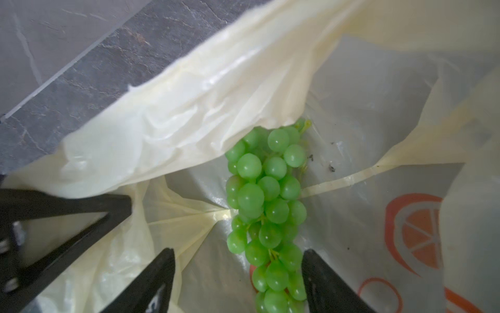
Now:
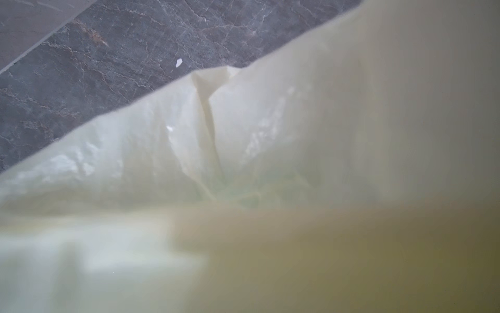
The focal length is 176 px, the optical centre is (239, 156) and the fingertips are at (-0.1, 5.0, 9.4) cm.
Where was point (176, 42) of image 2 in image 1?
[204, 40]
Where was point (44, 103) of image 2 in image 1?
[103, 90]
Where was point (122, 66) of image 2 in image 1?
[162, 59]
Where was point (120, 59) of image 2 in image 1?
[160, 54]
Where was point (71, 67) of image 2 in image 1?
[121, 62]
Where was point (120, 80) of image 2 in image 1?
[160, 70]
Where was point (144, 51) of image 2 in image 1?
[179, 48]
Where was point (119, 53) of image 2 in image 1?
[159, 50]
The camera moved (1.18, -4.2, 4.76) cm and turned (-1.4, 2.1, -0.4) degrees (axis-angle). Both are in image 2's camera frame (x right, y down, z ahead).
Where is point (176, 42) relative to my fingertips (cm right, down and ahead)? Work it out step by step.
Match in image 1: (204, 40)
Lens distortion: small
Without the rotation = (204, 40) rotated by (1.4, -2.1, 0.4) degrees = (197, 32)
Shift in x = 197 - 176 = 21 px
Pixels from centre = 197 - 239 = -42 px
Depth = (focal length × move right - pixels from centre × move ahead) / shift = (176 × 1.18 - (-42) × 4.76) / 21 = (207.68 - (-199.92)) / 21 = 407.6 / 21 = 19.4 cm
Right of the camera ≈ -6.9 cm
Down from the camera ≈ -11.8 cm
Offset = (right, down, depth) - fingertips = (-6.9, -11.8, 19.4) - (-0.1, 5.0, 9.4) = (-6.8, -16.8, 10.0) cm
If I closed now, would that point be between the fingertips? no
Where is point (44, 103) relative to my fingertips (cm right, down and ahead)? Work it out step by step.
Match in image 1: (103, 90)
Lens distortion: small
Without the rotation = (103, 90) rotated by (1.4, -2.1, 0.4) degrees = (91, 82)
Shift in x = 91 - 44 = 47 px
Pixels from centre = 91 - 239 = -148 px
Depth = (focal length × move right - pixels from centre × move ahead) / shift = (176 × 1.18 - (-148) × 4.76) / 47 = (207.68 - (-704.48)) / 47 = 912.16 / 47 = 19.4 cm
Right of the camera ≈ -21.5 cm
Down from the camera ≈ -5.5 cm
Offset = (right, down, depth) - fingertips = (-21.5, -5.5, 19.4) - (-0.1, 5.0, 9.4) = (-21.4, -10.5, 10.0) cm
If I closed now, would that point be between the fingertips? no
